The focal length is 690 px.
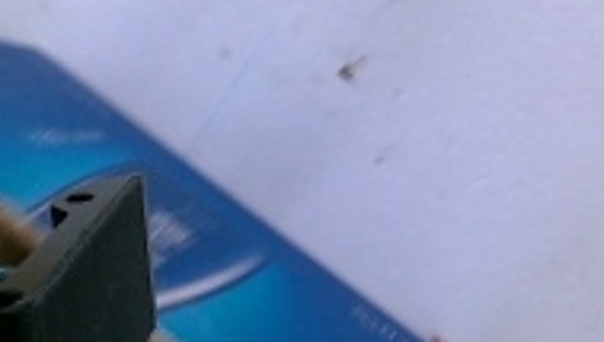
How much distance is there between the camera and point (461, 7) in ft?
1.022

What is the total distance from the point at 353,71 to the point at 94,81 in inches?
4.90

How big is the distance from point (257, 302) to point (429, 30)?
153 mm

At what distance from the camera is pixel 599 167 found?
1.008 feet

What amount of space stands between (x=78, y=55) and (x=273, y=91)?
96mm

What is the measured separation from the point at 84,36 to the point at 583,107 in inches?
9.22

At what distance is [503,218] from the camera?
0.315m

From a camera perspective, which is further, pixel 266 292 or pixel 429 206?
pixel 429 206

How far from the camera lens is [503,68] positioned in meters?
0.311

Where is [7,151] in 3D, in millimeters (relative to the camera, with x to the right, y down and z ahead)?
(-85, -5, 204)

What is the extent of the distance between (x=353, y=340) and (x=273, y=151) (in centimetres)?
10.5

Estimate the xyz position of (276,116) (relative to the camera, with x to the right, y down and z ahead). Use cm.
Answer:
(-1.2, -2.5, 32.6)

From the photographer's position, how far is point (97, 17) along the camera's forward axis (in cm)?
33.6

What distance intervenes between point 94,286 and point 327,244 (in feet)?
0.801

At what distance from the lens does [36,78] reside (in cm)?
28.9

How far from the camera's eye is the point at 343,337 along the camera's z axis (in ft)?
0.834

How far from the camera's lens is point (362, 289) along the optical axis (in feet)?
1.069

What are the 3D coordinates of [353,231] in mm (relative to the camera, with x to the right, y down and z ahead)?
(24, 29, 324)

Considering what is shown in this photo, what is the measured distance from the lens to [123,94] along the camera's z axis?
336 mm
